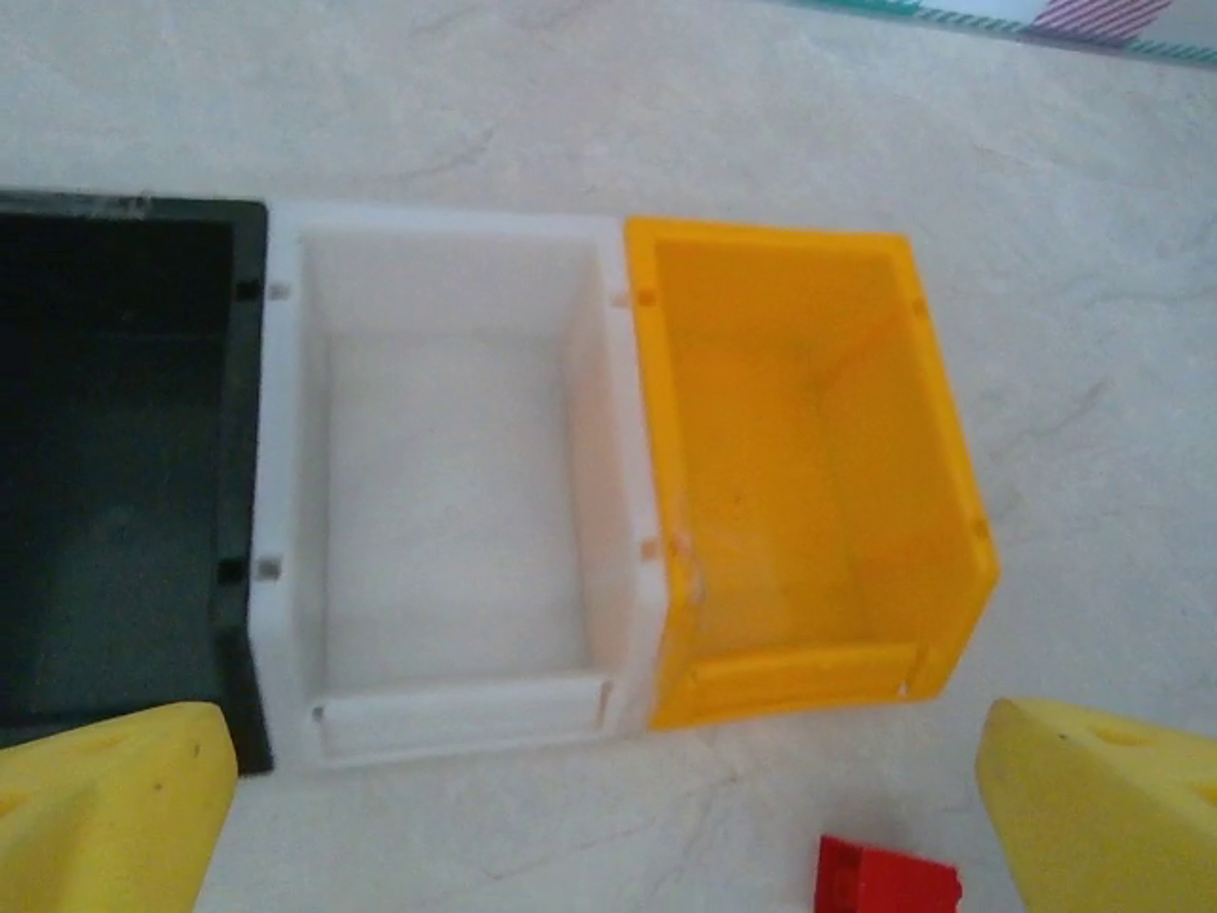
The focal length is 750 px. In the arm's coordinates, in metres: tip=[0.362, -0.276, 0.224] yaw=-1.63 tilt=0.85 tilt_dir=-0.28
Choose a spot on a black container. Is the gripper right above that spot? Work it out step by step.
Black container: at (128, 293)
Spot straight below the gripper: (476, 747)
Offset right in the image ≈ -0.134 m
Offset up in the image ≈ 0.154 m
Image right, in the arm's axes = (cos(yaw), sin(yaw)) = (cos(-1.63), sin(-1.63)) = (-0.059, -0.998)
Image up, in the arm's axes = (-sin(yaw), cos(yaw)) = (0.998, -0.059)
Move = offset right × image right + offset up × image up = -0.134 × (-0.059, -0.998) + 0.154 × (0.998, -0.059) = (0.162, 0.125) m
Target = tip + move = (0.362, -0.276) + (0.162, 0.125) = (0.524, -0.151) m
Distance to move = √(0.162² + 0.125²) = 0.205 m
Lined up (within 0.02 m)? 0.205 ≥ 0.02, so no
